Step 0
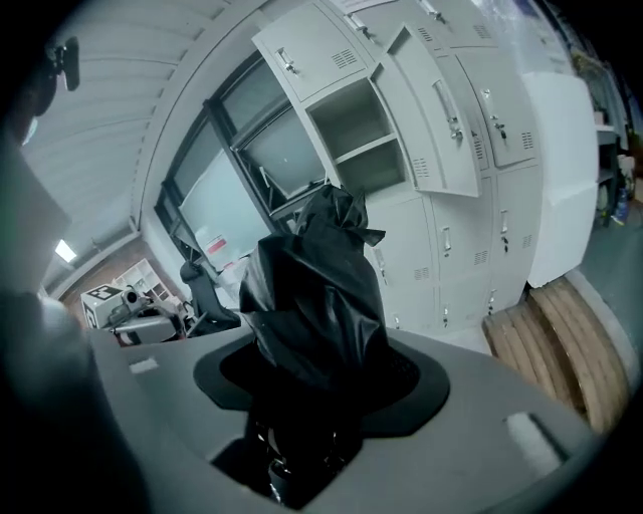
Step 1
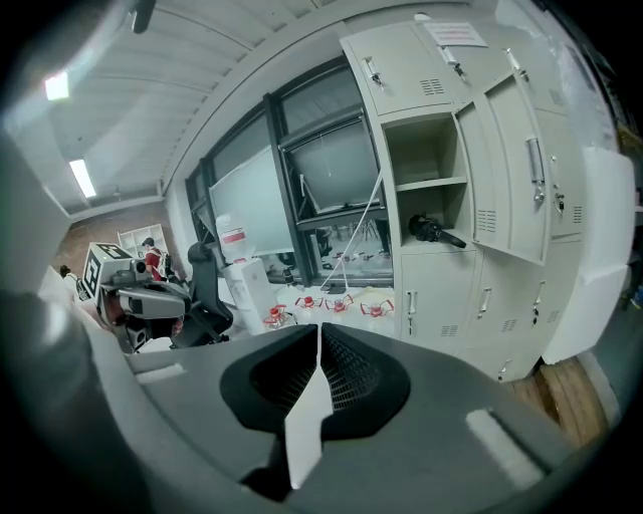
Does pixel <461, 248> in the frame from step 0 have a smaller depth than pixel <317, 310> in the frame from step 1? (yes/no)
Yes

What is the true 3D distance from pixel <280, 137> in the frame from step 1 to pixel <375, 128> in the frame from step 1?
~1.43 meters

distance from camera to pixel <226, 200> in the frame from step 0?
~1.68 meters

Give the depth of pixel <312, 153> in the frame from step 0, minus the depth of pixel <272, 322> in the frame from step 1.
0.23 meters

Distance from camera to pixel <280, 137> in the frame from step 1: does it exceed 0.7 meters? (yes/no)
Yes

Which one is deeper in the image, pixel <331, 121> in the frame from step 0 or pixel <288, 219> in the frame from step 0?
Pixel <288, 219> in the frame from step 0

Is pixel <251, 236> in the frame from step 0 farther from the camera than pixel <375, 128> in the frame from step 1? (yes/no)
Yes

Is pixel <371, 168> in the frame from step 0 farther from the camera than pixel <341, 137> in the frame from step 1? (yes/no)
No

